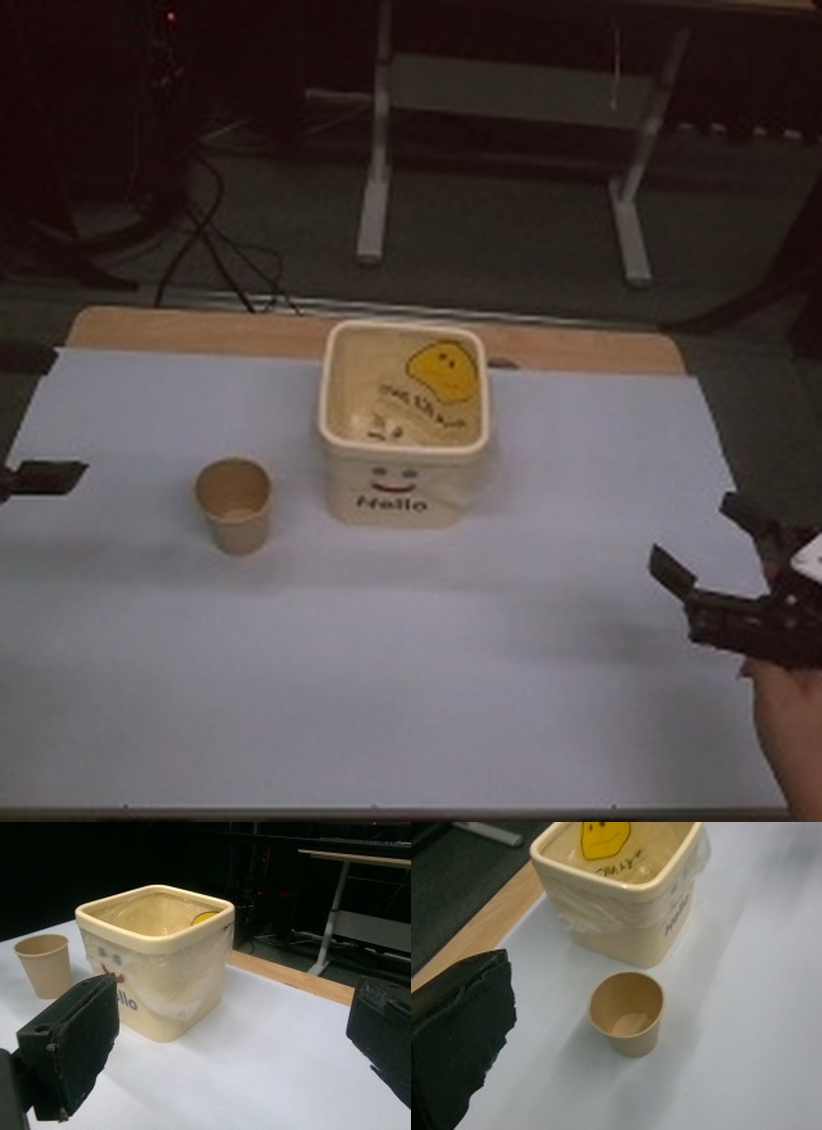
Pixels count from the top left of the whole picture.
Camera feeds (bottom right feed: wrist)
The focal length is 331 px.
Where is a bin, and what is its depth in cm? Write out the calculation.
Location: (631, 930)
Edges: (536, 838), (690, 895)
Span in pixels = √((690 − 536)² + (895 − 838)²) = 164 px
Physical span ≈ 19.7 cm
Depth = focal length × physical span ÷ span in pixels = 331 × 19.7 ÷ 164 = 39.8 cm
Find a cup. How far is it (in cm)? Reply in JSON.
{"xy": [625, 1013], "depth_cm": 39.3}
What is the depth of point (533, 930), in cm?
49.2
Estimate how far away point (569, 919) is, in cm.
39.6
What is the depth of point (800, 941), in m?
0.439
